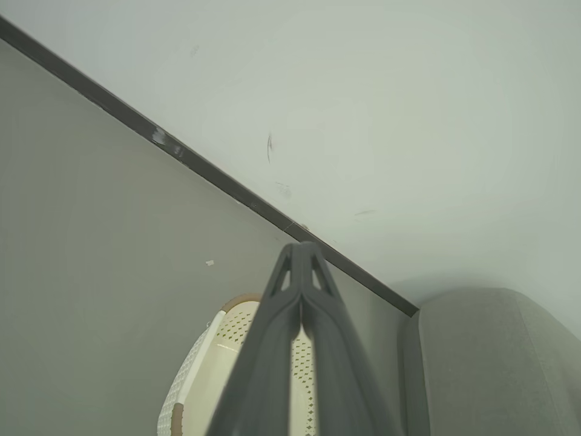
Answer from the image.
The spot at <187, 145> is at a depth of 0.67 metres.
The z-distance from the camera to the spot at <556, 157> is 0.49 metres.
Of the spot at <345, 175> and the spot at <327, 74>, the shallower in depth is the spot at <327, 74>.
The distance of the spot at <147, 26> from the spot at <21, 338> is about 0.52 metres.
From the lens, the spot at <147, 26> is about 0.52 metres away.
